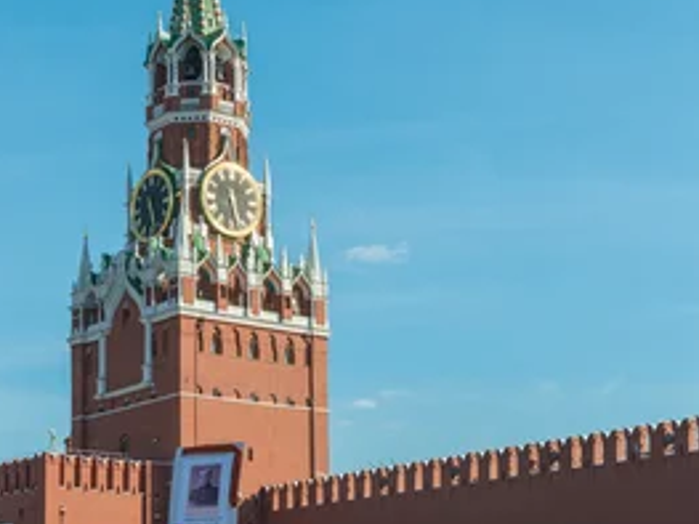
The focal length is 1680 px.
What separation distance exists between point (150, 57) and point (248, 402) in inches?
500

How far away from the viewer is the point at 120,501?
47.2m

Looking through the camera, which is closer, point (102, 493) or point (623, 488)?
point (623, 488)

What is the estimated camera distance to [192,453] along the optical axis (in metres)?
40.7

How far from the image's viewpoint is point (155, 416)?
1962 inches

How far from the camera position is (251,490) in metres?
48.3

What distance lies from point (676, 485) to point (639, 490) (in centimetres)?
95

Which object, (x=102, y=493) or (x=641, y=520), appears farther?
(x=102, y=493)

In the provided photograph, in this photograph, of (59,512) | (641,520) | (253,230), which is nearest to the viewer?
(641,520)

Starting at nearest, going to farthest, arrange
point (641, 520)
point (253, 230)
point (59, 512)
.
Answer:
point (641, 520) → point (59, 512) → point (253, 230)

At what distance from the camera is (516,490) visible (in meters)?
38.5

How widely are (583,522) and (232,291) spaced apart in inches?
711

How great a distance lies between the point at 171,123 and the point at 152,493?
12992mm

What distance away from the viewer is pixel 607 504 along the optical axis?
1428 inches

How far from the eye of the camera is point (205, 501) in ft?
134

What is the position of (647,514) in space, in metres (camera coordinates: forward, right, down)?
(35.32, 6.13, 5.23)

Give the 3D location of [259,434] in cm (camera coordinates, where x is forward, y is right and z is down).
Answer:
(5048, -271, 520)

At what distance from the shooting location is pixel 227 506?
3951 cm

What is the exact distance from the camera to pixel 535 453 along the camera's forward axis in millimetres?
38596

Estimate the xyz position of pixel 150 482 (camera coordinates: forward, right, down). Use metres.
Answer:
(47.99, -5.73, 6.36)

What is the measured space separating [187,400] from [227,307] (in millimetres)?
3600

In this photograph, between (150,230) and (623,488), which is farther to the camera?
(150,230)

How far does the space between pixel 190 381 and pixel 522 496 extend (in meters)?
14.0
